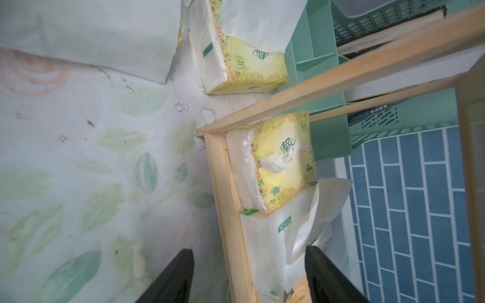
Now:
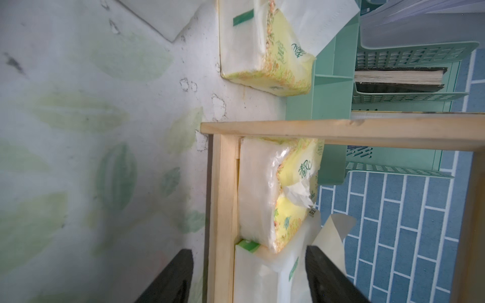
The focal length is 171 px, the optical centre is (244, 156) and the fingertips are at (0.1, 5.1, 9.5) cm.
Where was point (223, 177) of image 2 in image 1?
[216, 163]
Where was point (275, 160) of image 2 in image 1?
[245, 141]
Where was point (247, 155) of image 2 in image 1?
[231, 144]
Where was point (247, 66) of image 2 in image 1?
[218, 81]
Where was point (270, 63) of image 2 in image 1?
[231, 74]
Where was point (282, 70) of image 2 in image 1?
[246, 74]
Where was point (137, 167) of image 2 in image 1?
[157, 165]
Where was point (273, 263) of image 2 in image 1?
[264, 220]
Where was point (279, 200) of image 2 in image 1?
[262, 172]
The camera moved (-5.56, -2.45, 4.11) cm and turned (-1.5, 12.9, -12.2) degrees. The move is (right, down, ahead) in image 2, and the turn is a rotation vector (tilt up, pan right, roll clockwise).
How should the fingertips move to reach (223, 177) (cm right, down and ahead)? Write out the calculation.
In image 1: (216, 163)
Lens distortion: small
Without the rotation = (216, 163) rotated by (1.5, -12.9, 12.2) degrees = (174, 148)
Parallax in x = 174 − 223 = -49 px
Pixels from centre = 174 − 244 = -70 px
Depth = (focal length × move right − pixels from centre × move ahead) ÷ parallax = (171 × (-5.56) − (-70) × 4.11) ÷ (-49) = (-950.76 − (-287.7)) ÷ (-49) = -663.06 ÷ (-49) = 13.5 cm
Right of the camera ≈ -1.7 cm
Down from the camera ≈ 1.5 cm
From the fingertips = (right, down, depth) − fingertips = (-1.7, 1.5, 13.5) − (0.1, 5.1, 9.5) = (-1.8, -3.6, 4.0) cm
Between the fingers? no
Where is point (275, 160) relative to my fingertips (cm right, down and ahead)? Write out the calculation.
In image 1: (245, 141)
Lens distortion: small
Without the rotation = (245, 141) rotated by (1.5, -12.9, 12.2) degrees = (210, 133)
Parallax in x = 210 − 275 = -65 px
Pixels from centre = 210 − 244 = -34 px
Depth = (focal length × move right − pixels from centre × move ahead) ÷ parallax = (171 × (-5.56) − (-34) × 4.11) ÷ (-65) = (-950.76 − (-139.74)) ÷ (-65) = -811.02 ÷ (-65) = 12.5 cm
Right of the camera = (x − centre x) × depth ÷ focal length = (275 − 244) × 12.5 ÷ 171 = 2.3 cm
Down from the camera = (y − centre y) × depth ÷ focal length = (160 − 156) × 12.5 ÷ 171 = 0.3 cm
From the fingertips = (right, down, depth) − fingertips = (2.3, 0.3, 12.5) − (0.1, 5.1, 9.5) = (2.2, -4.8, 3.0) cm
Between the fingers? no
